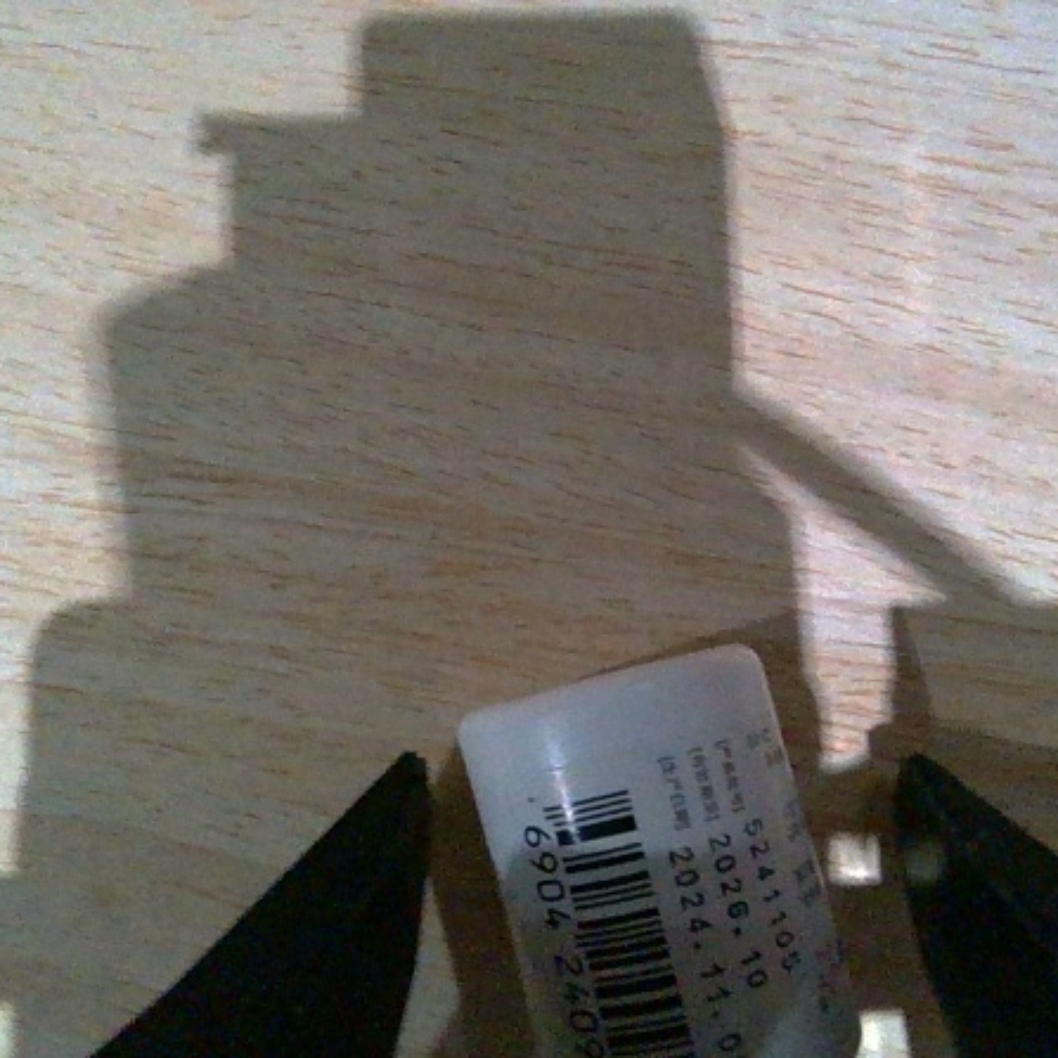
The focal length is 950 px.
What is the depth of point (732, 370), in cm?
11.0
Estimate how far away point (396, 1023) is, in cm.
8.9
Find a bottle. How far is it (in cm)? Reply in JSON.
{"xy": [635, 791], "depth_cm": 7.9}
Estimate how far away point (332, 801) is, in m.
0.10
